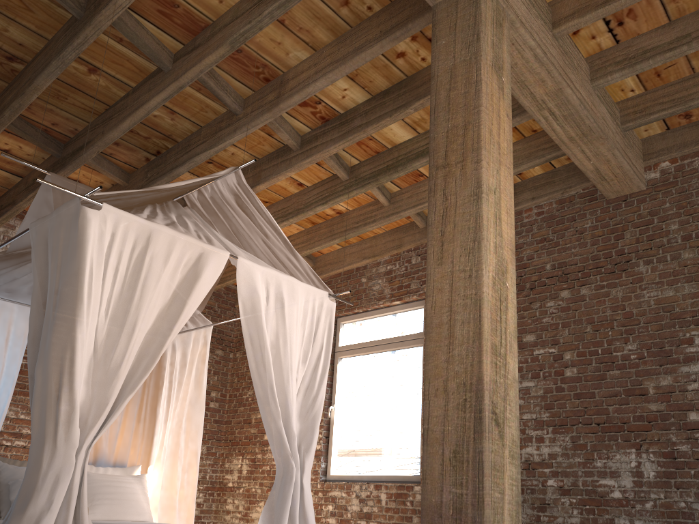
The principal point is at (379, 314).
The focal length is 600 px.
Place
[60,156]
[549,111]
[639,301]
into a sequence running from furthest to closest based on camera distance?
[60,156] → [639,301] → [549,111]

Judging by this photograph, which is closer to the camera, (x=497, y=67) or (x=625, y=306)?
(x=497, y=67)

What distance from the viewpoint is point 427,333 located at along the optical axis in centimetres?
252

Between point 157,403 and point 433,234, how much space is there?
3.82 meters

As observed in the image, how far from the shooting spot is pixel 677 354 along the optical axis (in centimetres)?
435

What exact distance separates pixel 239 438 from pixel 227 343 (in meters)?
1.26

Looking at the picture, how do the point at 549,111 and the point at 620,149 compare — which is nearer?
the point at 549,111

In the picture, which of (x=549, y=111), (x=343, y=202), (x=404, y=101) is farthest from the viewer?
(x=343, y=202)

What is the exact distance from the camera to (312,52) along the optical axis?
403cm

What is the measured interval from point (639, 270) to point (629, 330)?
482 mm

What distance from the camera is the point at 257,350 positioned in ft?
12.0

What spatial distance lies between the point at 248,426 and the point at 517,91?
5078mm

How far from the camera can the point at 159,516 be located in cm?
493

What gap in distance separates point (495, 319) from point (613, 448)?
259 cm

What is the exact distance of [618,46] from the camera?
12.8ft

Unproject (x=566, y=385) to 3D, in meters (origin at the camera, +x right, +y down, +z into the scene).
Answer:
(1.50, 0.58, 4.82)

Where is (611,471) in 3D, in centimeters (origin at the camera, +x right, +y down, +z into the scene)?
(172, 116, 443)

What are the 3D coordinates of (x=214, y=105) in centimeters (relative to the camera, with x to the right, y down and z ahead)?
(-125, -157, 454)

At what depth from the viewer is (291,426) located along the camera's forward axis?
3734mm

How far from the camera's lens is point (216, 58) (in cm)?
371

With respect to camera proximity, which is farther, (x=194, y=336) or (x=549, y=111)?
(x=194, y=336)

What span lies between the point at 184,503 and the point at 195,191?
8.20 feet

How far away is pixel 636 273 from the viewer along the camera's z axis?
469cm
